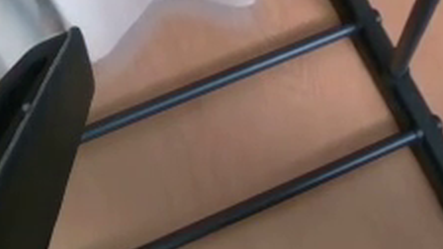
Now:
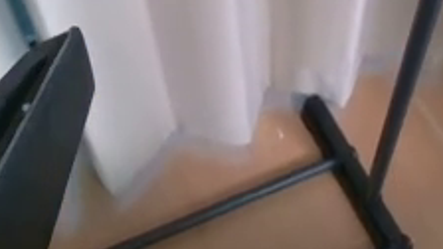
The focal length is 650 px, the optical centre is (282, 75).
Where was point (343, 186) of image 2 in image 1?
[362, 56]
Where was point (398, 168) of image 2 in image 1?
[430, 39]
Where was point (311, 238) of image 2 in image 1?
[324, 116]
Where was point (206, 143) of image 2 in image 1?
[201, 3]
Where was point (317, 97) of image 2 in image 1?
out of view
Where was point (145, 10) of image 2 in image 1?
out of view
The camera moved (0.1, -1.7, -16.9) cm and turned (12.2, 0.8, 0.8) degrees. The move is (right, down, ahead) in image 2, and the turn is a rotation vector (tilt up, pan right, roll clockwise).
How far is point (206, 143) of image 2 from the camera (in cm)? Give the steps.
In image 1: (201, 3)
Lens distortion: small
Corrected for the turn = (201, 3) rotated by (-12.2, -0.8, -0.8) degrees = (192, 143)
Disparity in x = 192 − 206 = -14 px
Pixels from centre = 192 − 282 = -90 px
Depth = (focal length × move right − pixels from centre × move ahead) / disparity = (650 × 0.1 − (-90) × (-16.9)) / (-14) = (65 − 1521) / (-14) = -1456 / (-14) = 104.0 cm
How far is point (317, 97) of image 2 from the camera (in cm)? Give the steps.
In image 1: out of view, so can't triangulate
Estimated depth ≈ 108.2 cm
